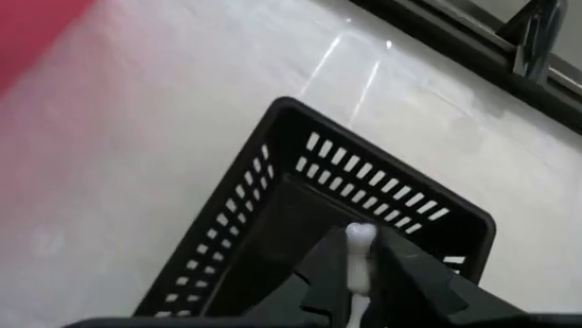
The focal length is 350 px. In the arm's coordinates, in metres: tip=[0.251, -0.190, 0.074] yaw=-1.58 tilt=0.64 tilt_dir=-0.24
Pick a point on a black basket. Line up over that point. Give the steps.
Black basket: pixel (317, 212)
Where the gripper would land: (329, 262)
Gap right in the image ~ -0.008 m
Gap up in the image ~ 0.026 m
Image right, in the arm's axes = (cos(yaw), sin(yaw)) = (cos(-1.58), sin(-1.58)) = (-0.009, -1.000)
Image up, in the arm's axes = (-sin(yaw), cos(yaw)) = (1.000, -0.009)
Move = gap right * image right + gap up * image up = -0.008 * (-0.009, -1.000) + 0.026 * (1.000, -0.009) = (0.026, 0.008) m
Goal = tip + move = (0.251, -0.190) + (0.026, 0.008) = (0.277, -0.182) m
Length of the move = sqrt(0.026**2 + 0.008**2) = 0.027 m
Lined up before moving (within 0.02 m)? 0.027 >= 0.02, so no
